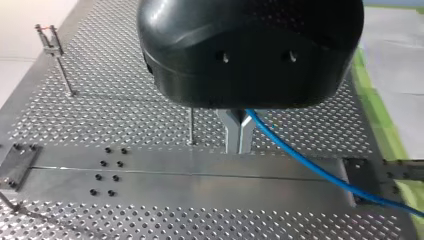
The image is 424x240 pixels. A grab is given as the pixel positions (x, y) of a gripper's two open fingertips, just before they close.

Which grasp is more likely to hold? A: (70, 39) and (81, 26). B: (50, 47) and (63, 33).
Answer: B

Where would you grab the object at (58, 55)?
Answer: [[30, 38], [69, 42]]

